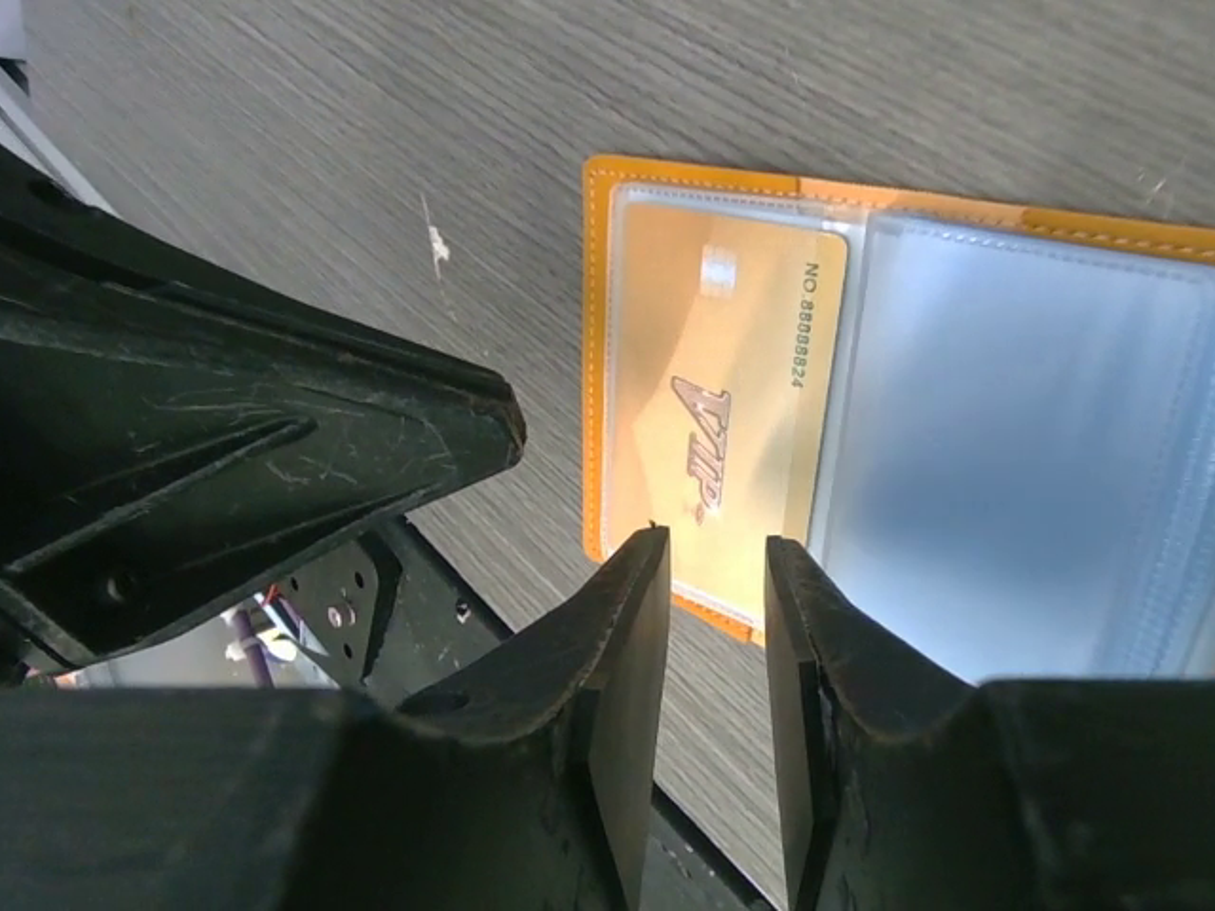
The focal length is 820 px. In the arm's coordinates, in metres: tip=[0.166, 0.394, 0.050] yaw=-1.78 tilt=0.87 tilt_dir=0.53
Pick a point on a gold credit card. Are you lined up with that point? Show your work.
Gold credit card: pixel (729, 283)
Going straight down, the gripper lands at: (802, 508)
Offset right in the picture ~ -0.018 m
Offset up in the picture ~ 0.045 m
Picture right, in the arm's axes = (cos(yaw), sin(yaw)) = (cos(-1.78), sin(-1.78)) = (-0.208, -0.978)
Picture up, in the arm's axes = (-sin(yaw), cos(yaw)) = (0.978, -0.208)
Move = offset right * picture right + offset up * picture up = -0.018 * (-0.208, -0.978) + 0.045 * (0.978, -0.208) = (0.048, 0.008) m
Target = tip + move = (0.166, 0.394) + (0.048, 0.008) = (0.214, 0.402) m
Distance to move = sqrt(0.048**2 + 0.008**2) = 0.049 m
Lined up (within 0.02 m)? 0.049 >= 0.02, so no
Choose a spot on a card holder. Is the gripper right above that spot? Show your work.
Card holder: pixel (1071, 418)
Going straight down, the gripper lands at: (802, 508)
Offset right in the picture ~ 0.052 m
Offset up in the picture ~ 0.028 m
Picture right, in the arm's axes = (cos(yaw), sin(yaw)) = (cos(-1.78), sin(-1.78)) = (-0.208, -0.978)
Picture up, in the arm's axes = (-sin(yaw), cos(yaw)) = (0.978, -0.208)
Move = offset right * picture right + offset up * picture up = 0.052 * (-0.208, -0.978) + 0.028 * (0.978, -0.208) = (0.017, -0.057) m
Target = tip + move = (0.166, 0.394) + (0.017, -0.057) = (0.183, 0.337) m
Distance to move = sqrt(0.017**2 + (-0.057)**2) = 0.059 m
Lined up (within 0.02 m)? 0.059 >= 0.02, so no
